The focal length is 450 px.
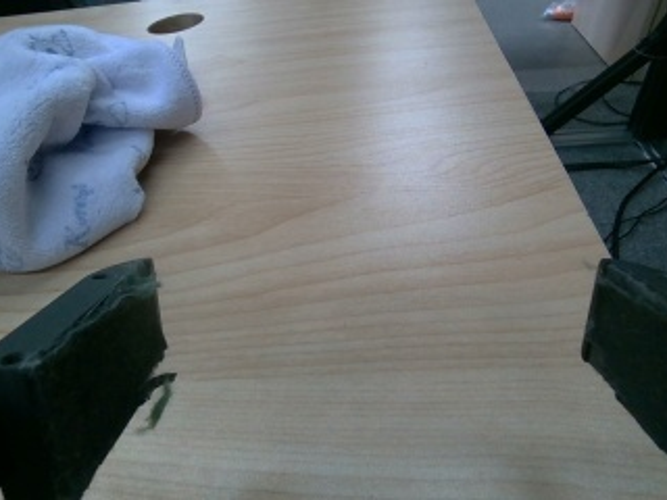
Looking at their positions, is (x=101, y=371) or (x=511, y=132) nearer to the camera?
(x=101, y=371)

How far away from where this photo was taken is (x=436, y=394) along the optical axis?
12.6 cm

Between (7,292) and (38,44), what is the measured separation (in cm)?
11.9

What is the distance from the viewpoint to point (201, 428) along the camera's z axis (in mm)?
127

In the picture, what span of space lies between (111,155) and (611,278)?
7.84 inches

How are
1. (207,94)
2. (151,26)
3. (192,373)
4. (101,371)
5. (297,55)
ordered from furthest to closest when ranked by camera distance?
(151,26)
(297,55)
(207,94)
(192,373)
(101,371)

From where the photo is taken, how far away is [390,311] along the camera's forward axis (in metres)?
0.15

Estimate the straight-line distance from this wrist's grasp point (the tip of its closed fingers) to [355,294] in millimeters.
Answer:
44

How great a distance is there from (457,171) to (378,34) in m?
0.18

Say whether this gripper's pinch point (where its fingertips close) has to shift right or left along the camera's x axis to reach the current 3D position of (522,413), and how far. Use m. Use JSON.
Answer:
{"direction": "right", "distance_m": 0.041}

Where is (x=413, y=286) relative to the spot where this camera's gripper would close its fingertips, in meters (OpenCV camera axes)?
(0.018, 0.006, 0.042)

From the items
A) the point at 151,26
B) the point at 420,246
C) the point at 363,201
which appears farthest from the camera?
the point at 151,26

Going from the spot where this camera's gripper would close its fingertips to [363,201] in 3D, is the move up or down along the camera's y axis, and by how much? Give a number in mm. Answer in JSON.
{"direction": "up", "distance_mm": 27}

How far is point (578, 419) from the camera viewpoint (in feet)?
0.38

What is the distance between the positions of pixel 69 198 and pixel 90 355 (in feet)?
0.47

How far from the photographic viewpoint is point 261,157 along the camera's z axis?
0.23 meters

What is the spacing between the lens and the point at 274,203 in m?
0.20

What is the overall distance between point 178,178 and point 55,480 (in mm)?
177

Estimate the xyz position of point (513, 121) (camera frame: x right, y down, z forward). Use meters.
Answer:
(0.089, -0.063, 0.222)

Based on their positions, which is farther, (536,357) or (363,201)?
(363,201)

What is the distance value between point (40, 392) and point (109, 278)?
2.7 cm

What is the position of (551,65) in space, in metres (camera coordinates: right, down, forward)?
(0.789, -0.668, 1.627)

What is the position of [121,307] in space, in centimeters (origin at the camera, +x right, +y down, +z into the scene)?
(-3.5, 1.0, 7.5)

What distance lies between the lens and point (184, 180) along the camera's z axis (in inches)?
8.57

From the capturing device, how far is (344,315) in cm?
14.9

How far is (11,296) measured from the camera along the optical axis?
174mm

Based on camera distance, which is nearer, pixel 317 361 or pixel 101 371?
pixel 101 371
